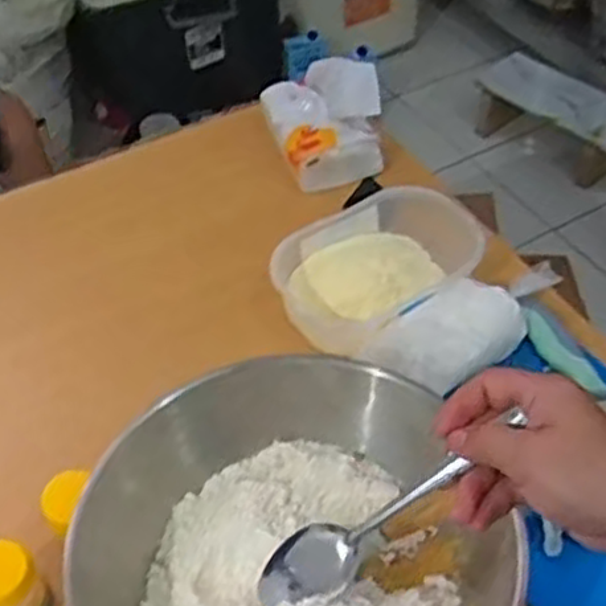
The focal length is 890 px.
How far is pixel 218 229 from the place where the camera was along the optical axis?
2.851ft

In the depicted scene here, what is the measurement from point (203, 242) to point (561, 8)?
1.731 meters

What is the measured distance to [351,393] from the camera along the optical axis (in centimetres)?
62.6

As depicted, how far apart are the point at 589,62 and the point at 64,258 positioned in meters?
1.882

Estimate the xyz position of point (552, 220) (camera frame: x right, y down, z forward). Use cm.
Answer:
(57.7, -19.0, 204.9)

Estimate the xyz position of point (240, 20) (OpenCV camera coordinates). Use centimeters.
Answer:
(-13.6, -61.4, 196.6)

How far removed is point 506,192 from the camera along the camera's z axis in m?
2.108

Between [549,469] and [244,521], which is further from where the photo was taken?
[244,521]

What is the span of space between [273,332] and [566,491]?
413 millimetres

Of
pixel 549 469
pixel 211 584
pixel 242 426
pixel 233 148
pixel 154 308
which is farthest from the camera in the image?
pixel 233 148

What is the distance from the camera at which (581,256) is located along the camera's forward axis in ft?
6.385

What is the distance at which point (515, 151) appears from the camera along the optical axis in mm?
2197

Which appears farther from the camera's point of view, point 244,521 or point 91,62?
point 91,62

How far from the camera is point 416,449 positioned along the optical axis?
610 millimetres

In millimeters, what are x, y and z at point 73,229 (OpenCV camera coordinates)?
(-227, -72, 885)

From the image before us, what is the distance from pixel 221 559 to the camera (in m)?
0.558

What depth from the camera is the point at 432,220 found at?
835 mm

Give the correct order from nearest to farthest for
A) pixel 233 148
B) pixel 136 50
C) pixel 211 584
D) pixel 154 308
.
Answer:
pixel 211 584, pixel 154 308, pixel 233 148, pixel 136 50

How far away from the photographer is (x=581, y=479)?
1.299ft

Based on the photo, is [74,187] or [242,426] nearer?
[242,426]

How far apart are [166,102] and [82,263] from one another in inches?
49.73

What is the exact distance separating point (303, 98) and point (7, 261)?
1.101 ft

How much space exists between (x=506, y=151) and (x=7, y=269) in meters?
1.599
